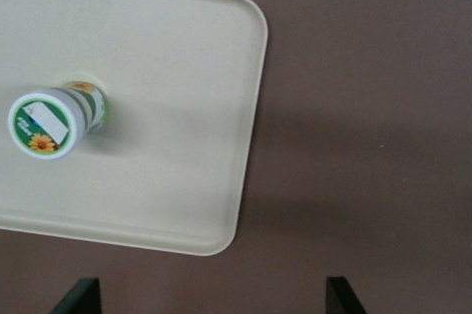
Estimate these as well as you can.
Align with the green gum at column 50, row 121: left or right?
Left
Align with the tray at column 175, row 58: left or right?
Left
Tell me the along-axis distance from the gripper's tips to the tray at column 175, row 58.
22.5 centimetres
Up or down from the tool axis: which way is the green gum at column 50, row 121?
Up
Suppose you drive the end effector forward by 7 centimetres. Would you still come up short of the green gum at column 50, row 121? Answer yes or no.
Yes
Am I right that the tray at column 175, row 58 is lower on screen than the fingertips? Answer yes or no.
No
